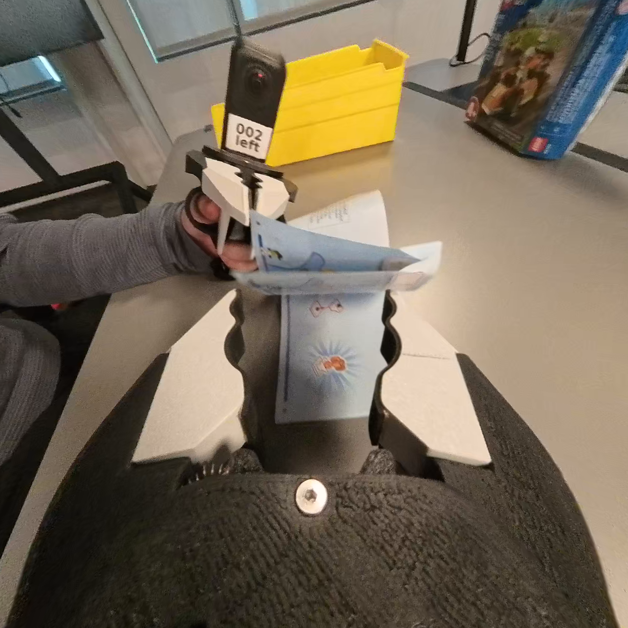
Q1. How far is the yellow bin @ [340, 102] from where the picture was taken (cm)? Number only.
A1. 38.5

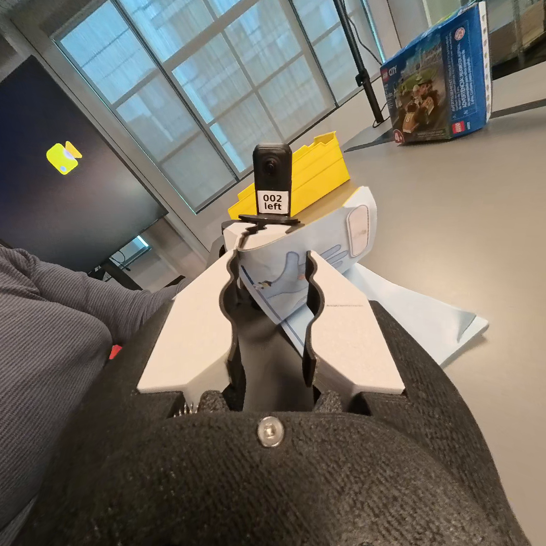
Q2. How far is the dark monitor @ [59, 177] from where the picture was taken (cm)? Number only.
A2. 135.8

